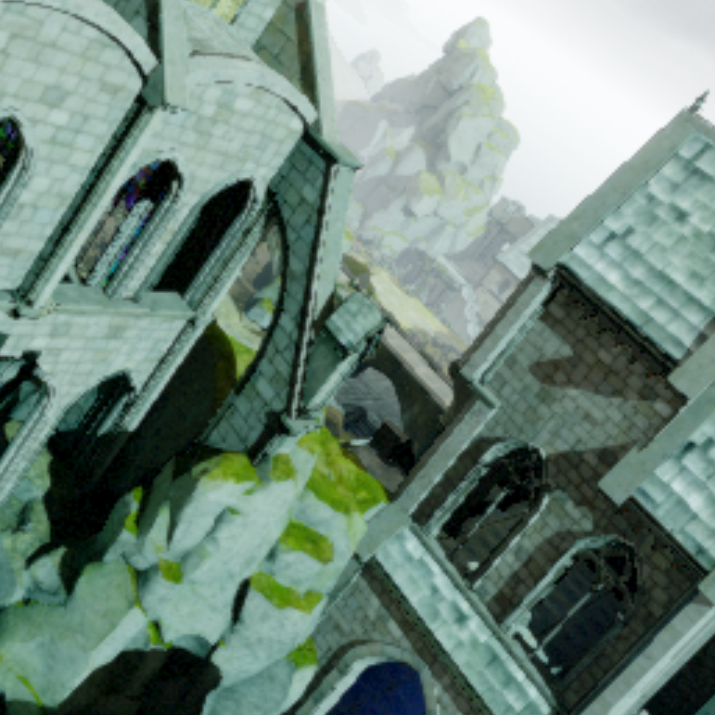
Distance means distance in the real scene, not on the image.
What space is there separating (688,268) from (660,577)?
7.65 meters

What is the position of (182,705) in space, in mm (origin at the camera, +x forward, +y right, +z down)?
(26438, -4813, 8919)

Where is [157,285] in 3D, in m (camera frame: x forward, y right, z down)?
(26.56, -6.03, -2.32)

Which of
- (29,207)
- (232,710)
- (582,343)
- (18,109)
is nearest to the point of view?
(18,109)

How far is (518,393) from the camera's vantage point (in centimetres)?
2598

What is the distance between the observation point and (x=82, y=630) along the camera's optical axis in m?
24.1

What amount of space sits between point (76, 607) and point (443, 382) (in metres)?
37.2

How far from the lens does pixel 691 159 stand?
2454 cm

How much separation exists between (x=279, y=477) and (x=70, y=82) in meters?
11.4

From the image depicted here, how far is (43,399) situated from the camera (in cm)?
2435

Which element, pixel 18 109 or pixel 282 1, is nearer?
pixel 18 109

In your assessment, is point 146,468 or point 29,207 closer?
point 29,207

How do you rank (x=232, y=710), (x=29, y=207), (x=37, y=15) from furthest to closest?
(x=232, y=710) > (x=29, y=207) > (x=37, y=15)

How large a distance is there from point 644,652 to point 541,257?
387 inches

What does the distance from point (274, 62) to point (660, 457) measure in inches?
571

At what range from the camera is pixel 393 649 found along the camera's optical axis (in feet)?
90.0

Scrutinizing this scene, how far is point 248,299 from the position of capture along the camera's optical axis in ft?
200

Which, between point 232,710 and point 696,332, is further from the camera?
point 232,710

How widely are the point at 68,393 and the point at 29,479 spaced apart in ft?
13.4

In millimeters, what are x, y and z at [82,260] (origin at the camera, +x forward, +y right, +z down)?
(28974, -9128, -3353)

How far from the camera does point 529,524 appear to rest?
25.9 metres

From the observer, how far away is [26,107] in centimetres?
1700

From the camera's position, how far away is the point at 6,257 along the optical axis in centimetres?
1978
